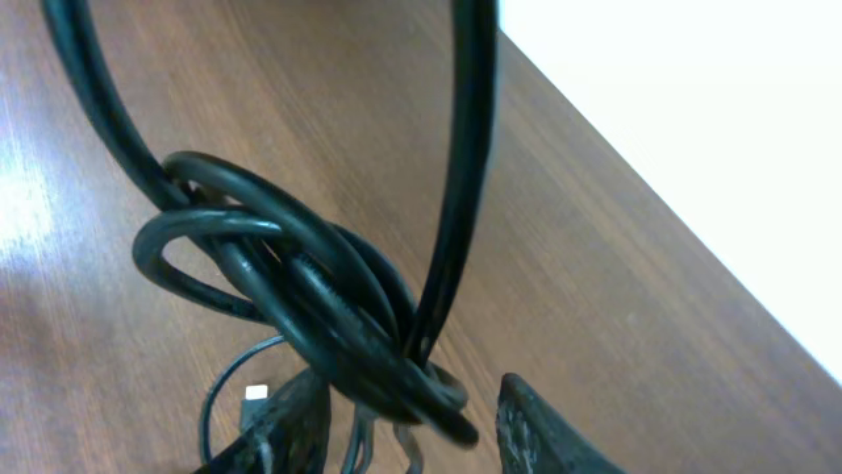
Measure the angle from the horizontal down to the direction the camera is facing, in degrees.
53
